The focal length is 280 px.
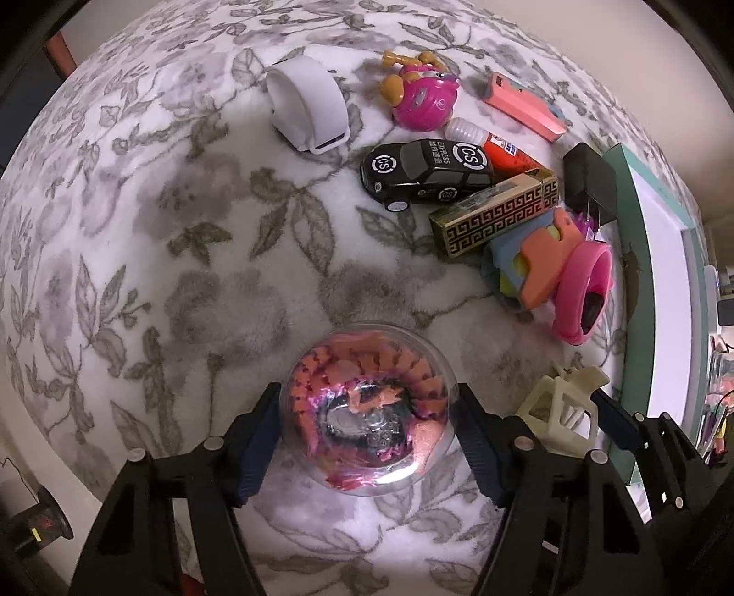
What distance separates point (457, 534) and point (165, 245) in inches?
9.15

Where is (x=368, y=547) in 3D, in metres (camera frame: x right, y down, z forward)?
(0.001, 0.128, 0.116)

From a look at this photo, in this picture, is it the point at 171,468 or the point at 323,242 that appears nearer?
the point at 171,468

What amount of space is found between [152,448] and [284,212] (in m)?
0.143

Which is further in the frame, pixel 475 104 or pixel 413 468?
pixel 475 104

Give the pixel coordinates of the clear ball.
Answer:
(369, 408)

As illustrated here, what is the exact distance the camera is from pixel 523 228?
0.123 meters

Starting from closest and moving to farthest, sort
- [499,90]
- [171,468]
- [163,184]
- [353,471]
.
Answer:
1. [171,468]
2. [353,471]
3. [163,184]
4. [499,90]

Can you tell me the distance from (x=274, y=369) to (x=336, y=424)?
0.044 meters

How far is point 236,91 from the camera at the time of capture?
0.134m

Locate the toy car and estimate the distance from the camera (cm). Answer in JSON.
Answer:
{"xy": [426, 174], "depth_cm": 12.0}

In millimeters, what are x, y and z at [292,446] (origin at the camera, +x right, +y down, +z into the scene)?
(-27, 49, 95)

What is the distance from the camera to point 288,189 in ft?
0.432

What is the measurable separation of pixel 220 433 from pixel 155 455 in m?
0.046

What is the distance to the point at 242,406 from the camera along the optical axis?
0.117 metres

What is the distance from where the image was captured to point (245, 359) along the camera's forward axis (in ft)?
0.392

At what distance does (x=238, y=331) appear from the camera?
12.0cm

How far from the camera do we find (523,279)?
12.0 centimetres

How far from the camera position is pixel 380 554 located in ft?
0.382

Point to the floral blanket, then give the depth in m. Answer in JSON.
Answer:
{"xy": [197, 257], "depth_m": 0.120}
